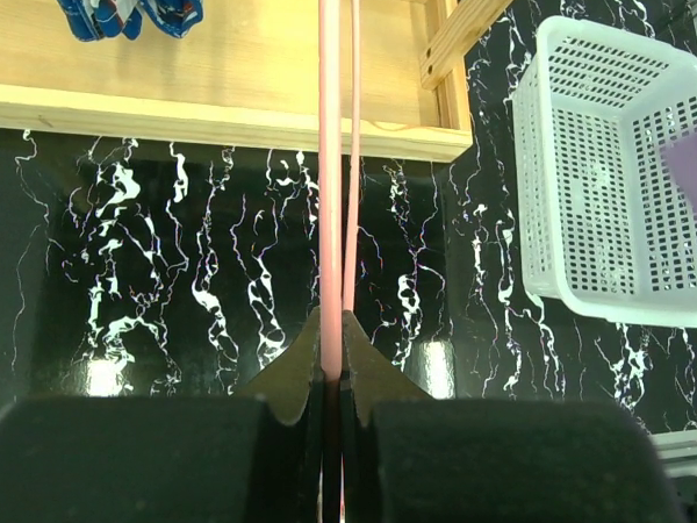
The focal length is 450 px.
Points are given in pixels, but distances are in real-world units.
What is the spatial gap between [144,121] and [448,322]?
381 mm

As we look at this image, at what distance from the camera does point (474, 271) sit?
1.787 feet

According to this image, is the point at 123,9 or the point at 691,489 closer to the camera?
the point at 123,9

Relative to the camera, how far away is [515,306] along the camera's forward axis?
0.551m

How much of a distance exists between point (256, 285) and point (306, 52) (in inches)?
11.04

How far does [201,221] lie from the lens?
46.0 cm

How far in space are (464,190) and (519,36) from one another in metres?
0.267

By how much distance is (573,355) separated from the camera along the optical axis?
562 mm

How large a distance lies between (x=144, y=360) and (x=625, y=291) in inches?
23.23

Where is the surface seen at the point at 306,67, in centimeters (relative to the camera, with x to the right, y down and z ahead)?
(-4.9, -22.5, 52.5)

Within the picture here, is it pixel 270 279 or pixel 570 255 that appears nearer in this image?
pixel 270 279

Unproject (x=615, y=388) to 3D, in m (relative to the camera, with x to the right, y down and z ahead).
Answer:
(0.337, 0.161, 0.571)

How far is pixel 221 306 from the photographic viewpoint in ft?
1.475

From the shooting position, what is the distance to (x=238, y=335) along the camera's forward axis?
44.9 centimetres

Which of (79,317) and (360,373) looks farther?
(79,317)

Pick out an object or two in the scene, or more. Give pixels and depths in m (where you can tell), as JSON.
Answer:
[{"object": "pink hanger wire", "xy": [331, 213]}, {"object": "white perforated basket", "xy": [619, 167], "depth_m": 0.643}]

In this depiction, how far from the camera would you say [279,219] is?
48.5cm

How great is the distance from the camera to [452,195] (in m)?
0.557
